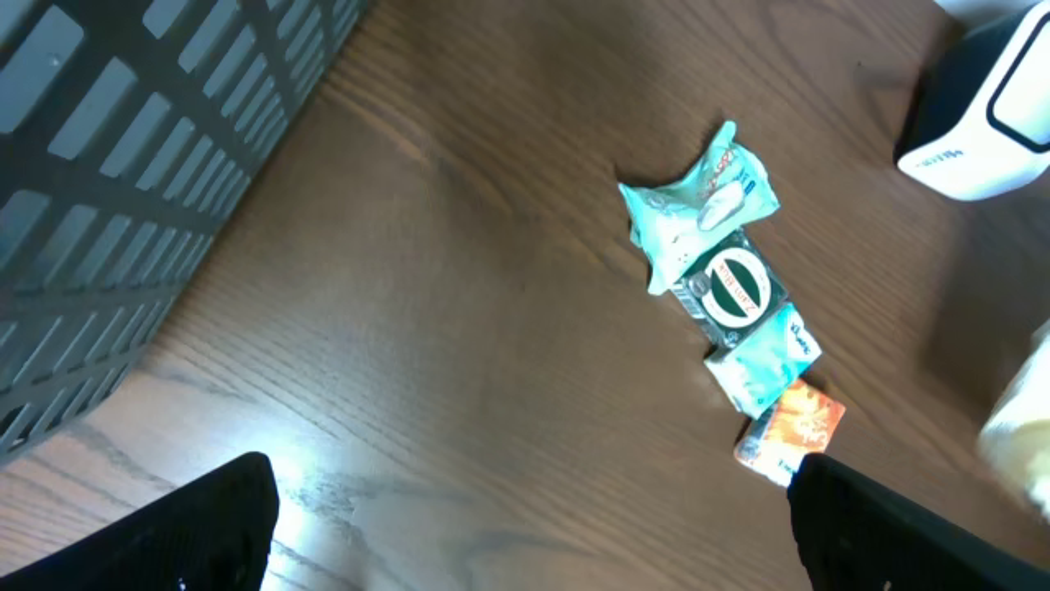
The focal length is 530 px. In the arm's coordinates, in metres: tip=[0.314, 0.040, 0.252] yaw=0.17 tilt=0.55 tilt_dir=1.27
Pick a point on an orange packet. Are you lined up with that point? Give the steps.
Orange packet: at (793, 429)
Where the gripper would land: (420, 360)
Error right in the image ≈ 0.262 m
Error up in the image ≈ -0.051 m
Image right, in the arm's axes = (cos(yaw), sin(yaw)) = (cos(0.17), sin(0.17)) = (0.986, 0.169)
Image up, in the arm's axes = (-sin(yaw), cos(yaw)) = (-0.169, 0.986)
Move = error right × image right + error up × image up = 0.262 × (0.986, 0.169) + (-0.051) × (-0.169, 0.986) = (0.267, -0.006) m
Target = tip + move = (0.314, 0.040) + (0.267, -0.006) = (0.581, 0.034) m
Length of the move = √(0.267² + (-0.006)²) = 0.267 m
Lined up (within 0.02 m)? 0.267 ≥ 0.02, so no
